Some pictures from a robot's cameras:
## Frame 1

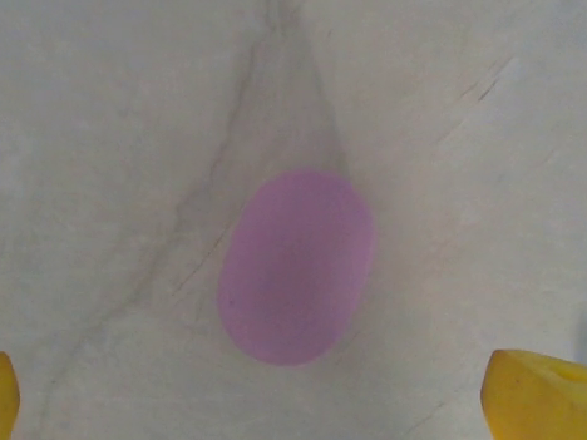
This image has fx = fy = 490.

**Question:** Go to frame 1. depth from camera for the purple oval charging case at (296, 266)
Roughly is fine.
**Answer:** 14 cm

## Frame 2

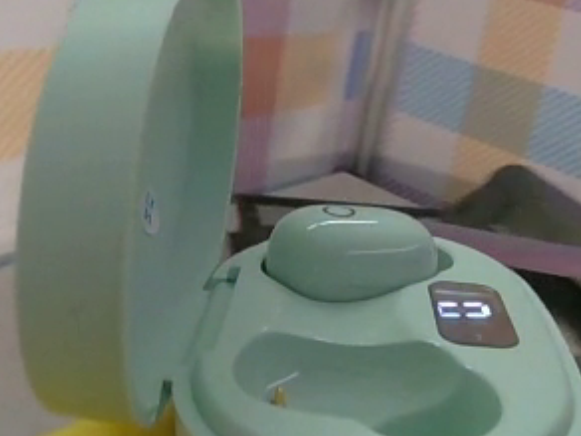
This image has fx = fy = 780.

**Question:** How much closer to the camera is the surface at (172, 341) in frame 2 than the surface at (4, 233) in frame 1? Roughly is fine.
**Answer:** 10 cm

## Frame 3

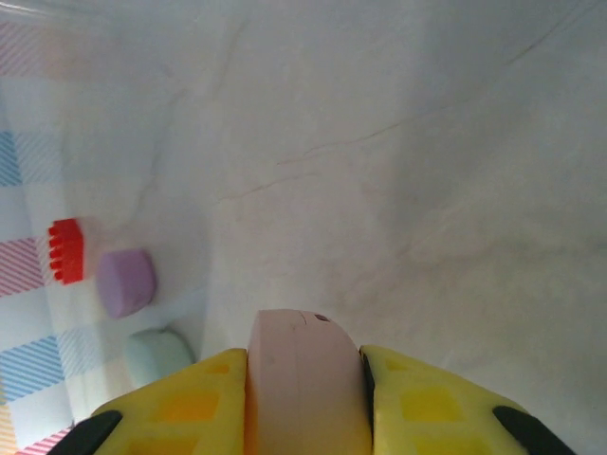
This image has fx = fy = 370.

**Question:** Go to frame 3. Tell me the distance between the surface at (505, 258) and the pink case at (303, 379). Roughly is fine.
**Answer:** 6 cm

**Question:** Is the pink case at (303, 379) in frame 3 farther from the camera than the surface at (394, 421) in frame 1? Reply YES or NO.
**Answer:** NO

